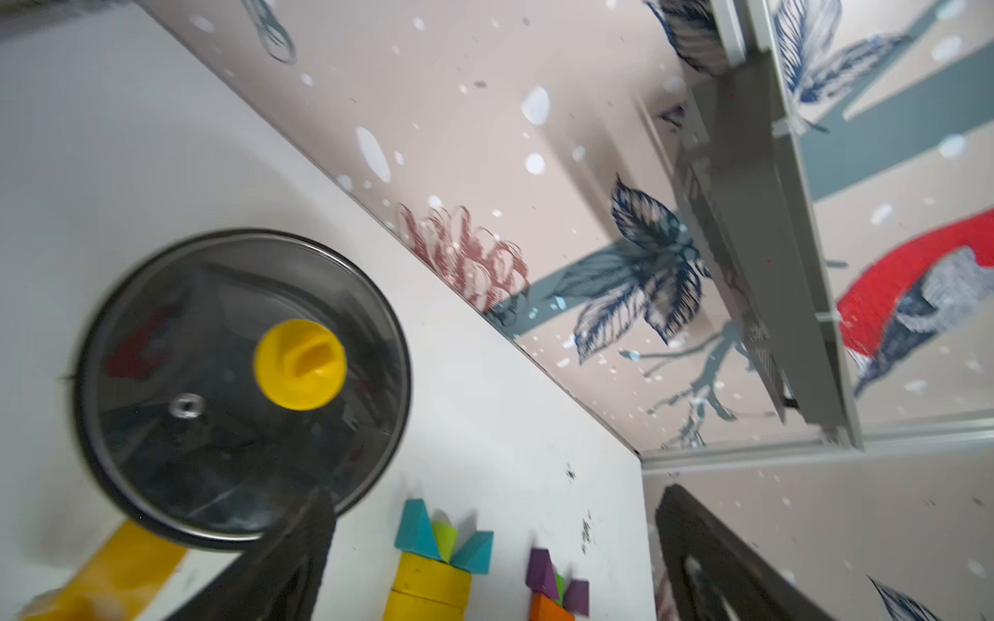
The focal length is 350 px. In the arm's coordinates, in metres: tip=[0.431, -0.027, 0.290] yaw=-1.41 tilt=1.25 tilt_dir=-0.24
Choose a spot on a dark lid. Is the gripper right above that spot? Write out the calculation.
Dark lid: at (202, 458)
Spot straight below the gripper: (189, 532)
Offset right in the image ~ -0.038 m (as if seen from straight overhead; perspective puts the point's pixel right of the landing spot)
Offset up in the image ~ 0.023 m
Image right, in the arm's axes = (cos(yaw), sin(yaw)) = (cos(-1.41), sin(-1.41)) = (0.160, -0.987)
Image up, in the arm's axes = (-sin(yaw), cos(yaw)) = (0.987, 0.160)
Move = offset right * image right + offset up * image up = -0.038 * (0.160, -0.987) + 0.023 * (0.987, 0.160) = (0.017, 0.041) m
New position = tip + move = (0.431, -0.027) + (0.017, 0.041) = (0.448, 0.014) m
Distance to move = sqrt(0.017**2 + 0.041**2) = 0.044 m
Lined up (within 0.02 m)? 0.044 >= 0.02, so no
